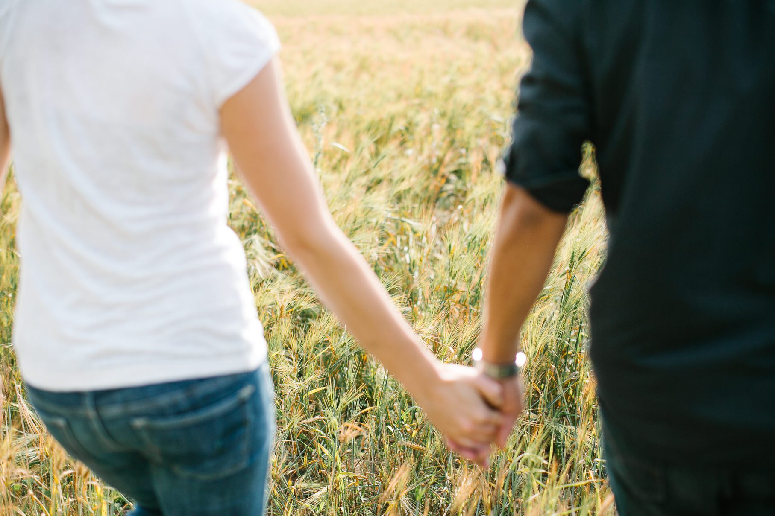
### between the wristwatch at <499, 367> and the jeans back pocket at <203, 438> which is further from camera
The wristwatch is farther.

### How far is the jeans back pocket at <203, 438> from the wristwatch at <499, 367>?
Around 43 cm, point to point.

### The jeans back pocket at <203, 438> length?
Probably 13 cm.

